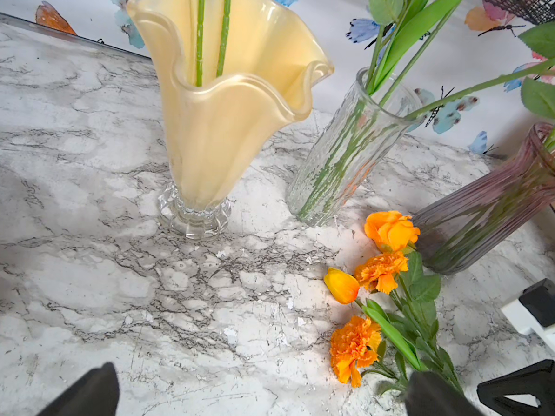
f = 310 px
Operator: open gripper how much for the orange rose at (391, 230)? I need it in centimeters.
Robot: ~5.8 centimeters
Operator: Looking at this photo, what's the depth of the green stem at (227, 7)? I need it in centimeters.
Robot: ~24.7 centimeters
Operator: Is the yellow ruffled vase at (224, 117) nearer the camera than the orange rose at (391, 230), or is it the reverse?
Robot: The yellow ruffled vase
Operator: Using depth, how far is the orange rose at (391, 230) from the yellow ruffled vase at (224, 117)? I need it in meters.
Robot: ~0.298 meters
